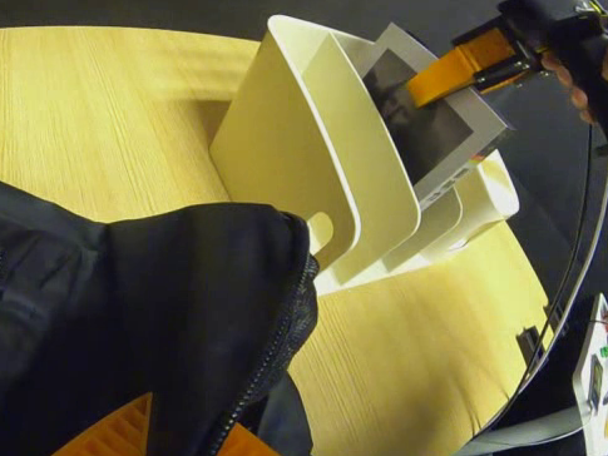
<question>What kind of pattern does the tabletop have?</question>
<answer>Light wood grain</answer>
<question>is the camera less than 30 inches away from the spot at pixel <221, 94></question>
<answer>Yes.</answer>
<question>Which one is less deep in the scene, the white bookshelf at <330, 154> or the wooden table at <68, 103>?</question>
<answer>white bookshelf</answer>
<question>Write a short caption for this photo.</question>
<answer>An orange-tipped gripper holds a flat grey-framed item at a white desktop organizer on a round table.</answer>
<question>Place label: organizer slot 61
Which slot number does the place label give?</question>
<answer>Slot 61</answer>
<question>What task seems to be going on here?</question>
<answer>Putting a flat item into or taking it out of an organizer</answer>
